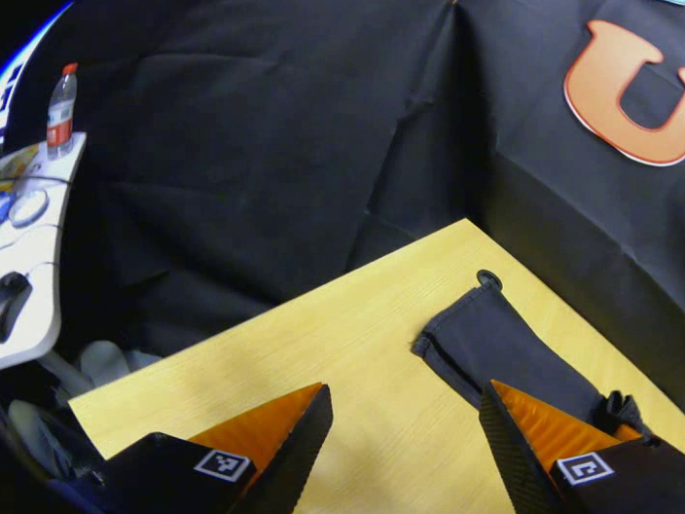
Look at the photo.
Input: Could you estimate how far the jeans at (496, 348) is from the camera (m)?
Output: Around 0.415 meters.
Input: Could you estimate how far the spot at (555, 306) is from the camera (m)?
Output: Around 0.539 meters.
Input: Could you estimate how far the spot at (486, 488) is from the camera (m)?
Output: Around 0.242 meters.
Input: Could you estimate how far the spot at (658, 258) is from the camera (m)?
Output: Around 0.369 meters.
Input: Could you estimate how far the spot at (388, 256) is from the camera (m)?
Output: Around 0.507 meters.
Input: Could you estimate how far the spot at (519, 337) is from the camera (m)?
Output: Around 0.440 meters.
